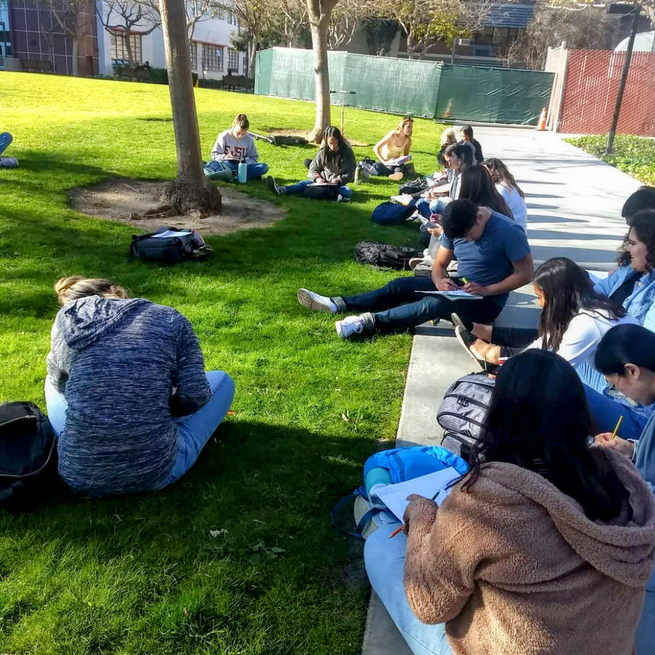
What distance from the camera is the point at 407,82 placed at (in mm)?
24547

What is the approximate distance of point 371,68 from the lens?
25250 millimetres

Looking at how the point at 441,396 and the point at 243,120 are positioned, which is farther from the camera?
the point at 243,120

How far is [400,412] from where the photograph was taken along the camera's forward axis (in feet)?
13.3

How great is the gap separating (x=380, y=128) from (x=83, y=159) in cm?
1049

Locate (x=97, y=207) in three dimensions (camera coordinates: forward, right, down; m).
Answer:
(8.42, -3.03, -1.58)

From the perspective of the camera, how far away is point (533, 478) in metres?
1.63

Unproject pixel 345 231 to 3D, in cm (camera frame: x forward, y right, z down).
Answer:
(803, 22, -120)

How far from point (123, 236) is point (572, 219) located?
6059 millimetres

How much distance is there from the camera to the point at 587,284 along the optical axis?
3518 millimetres

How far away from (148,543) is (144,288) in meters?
3.34

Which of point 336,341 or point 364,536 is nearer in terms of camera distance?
point 364,536

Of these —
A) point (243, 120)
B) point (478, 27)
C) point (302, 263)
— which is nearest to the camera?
point (302, 263)

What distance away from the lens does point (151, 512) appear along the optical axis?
3000 mm

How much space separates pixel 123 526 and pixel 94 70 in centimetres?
5184

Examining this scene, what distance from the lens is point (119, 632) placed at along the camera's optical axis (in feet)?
7.82

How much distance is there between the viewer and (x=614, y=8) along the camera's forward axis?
15.1 metres

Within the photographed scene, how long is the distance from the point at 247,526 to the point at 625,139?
20092mm

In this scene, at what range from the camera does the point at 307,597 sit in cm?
258

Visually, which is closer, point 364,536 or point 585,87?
point 364,536

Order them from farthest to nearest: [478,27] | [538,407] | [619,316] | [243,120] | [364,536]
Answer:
[478,27], [243,120], [619,316], [364,536], [538,407]

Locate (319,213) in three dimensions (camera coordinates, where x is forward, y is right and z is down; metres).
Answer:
(8.91, -0.11, -1.59)

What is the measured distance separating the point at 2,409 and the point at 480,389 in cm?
238
